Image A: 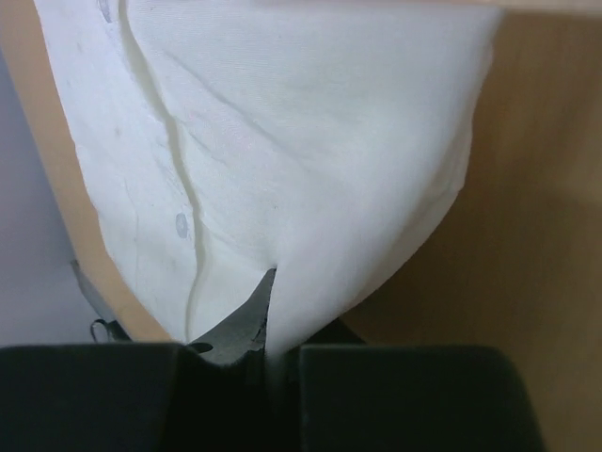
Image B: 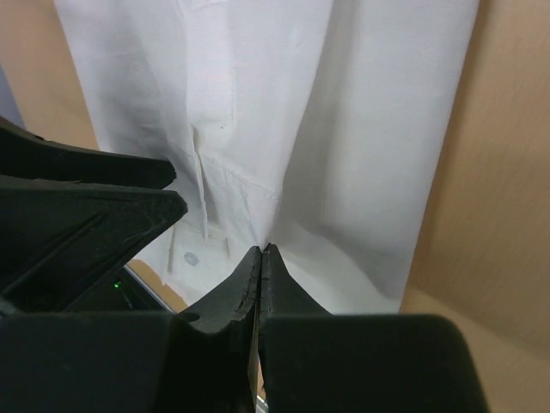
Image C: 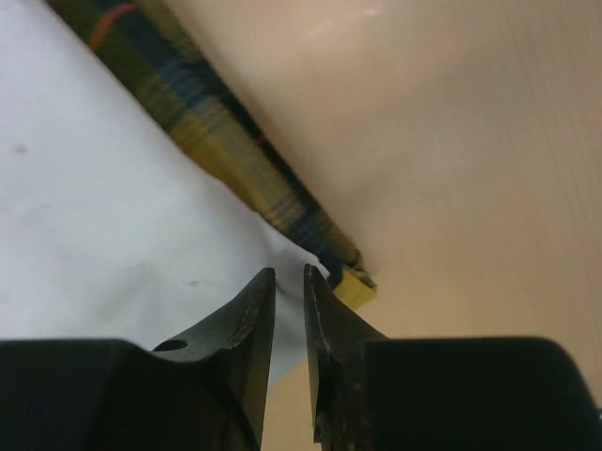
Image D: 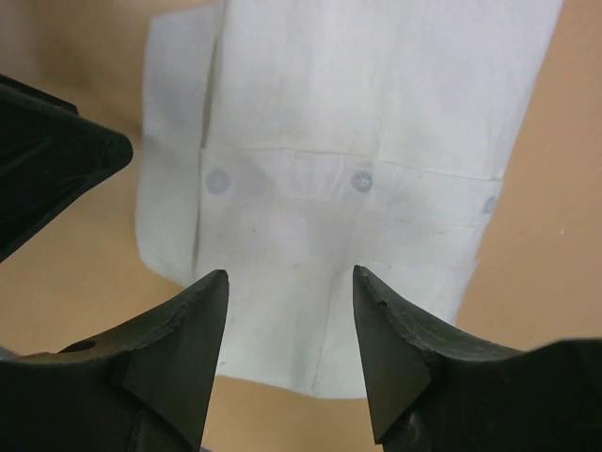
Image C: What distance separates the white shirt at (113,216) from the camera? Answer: 154 mm
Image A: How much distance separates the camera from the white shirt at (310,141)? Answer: 114 mm
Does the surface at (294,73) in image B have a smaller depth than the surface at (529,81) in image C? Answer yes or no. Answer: Yes
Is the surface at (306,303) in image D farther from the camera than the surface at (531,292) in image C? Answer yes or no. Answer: Yes
